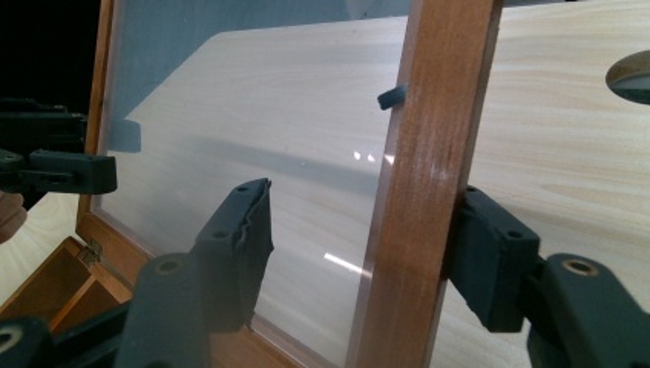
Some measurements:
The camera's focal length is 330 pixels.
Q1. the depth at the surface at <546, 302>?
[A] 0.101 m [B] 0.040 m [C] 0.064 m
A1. C

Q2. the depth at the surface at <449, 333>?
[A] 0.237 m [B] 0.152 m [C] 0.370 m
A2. B

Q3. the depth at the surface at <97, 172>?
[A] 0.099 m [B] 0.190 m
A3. B

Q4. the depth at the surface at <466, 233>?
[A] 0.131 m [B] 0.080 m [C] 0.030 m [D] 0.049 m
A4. B

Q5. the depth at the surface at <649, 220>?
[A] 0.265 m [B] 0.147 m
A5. B

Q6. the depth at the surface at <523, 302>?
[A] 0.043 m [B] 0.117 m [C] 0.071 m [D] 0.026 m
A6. C

